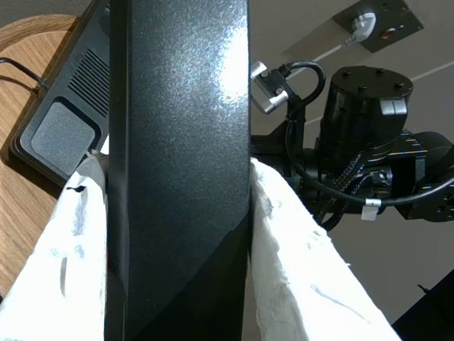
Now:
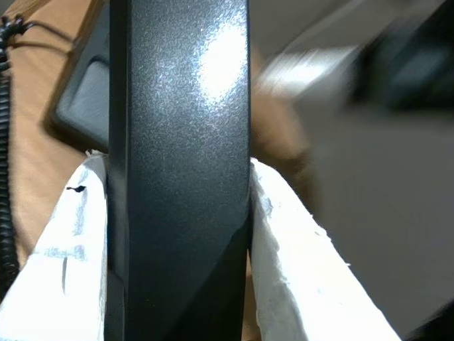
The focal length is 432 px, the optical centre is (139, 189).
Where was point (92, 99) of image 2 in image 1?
[50, 136]
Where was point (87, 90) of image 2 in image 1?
[47, 126]
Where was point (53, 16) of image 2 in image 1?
[23, 55]
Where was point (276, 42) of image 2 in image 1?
hidden
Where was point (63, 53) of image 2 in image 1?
[29, 89]
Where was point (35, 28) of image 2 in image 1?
[5, 63]
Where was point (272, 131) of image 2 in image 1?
hidden
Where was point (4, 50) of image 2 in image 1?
out of view
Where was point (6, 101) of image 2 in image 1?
out of view
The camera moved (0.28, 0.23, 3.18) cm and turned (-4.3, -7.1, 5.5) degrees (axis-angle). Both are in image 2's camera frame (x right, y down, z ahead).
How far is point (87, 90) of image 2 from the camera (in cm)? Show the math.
Same point in image 1: (47, 126)
Lens distortion: small
Without the rotation = (47, 126) rotated by (4.3, 7.1, -5.5) degrees = (94, 101)
Shift in y = 101 − 90 = 11 px
Pixels from centre = 101 − 189 = -88 px
Depth = (focal length × move down − pixels from centre × move ahead) ÷ shift = (432 × 0.23 − (-88) × 3.18) ÷ 11 = (99.36 − (-279.84)) ÷ 11 = 379.2 ÷ 11 = 34.5 cm
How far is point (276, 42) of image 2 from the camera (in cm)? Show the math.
Same point in image 1: hidden, so can't triangulate
Depth ≈ 85.4 cm
